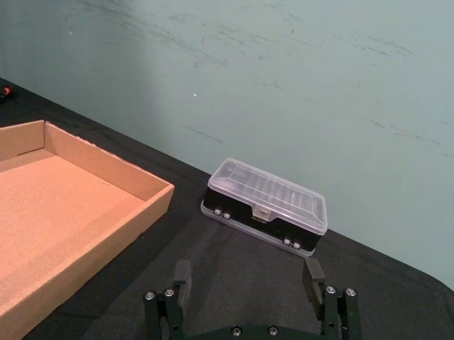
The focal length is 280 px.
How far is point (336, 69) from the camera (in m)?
0.576
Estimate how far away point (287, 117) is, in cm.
64.5
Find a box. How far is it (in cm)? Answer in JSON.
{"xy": [259, 203], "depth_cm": 33.9}
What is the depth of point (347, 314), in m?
0.123
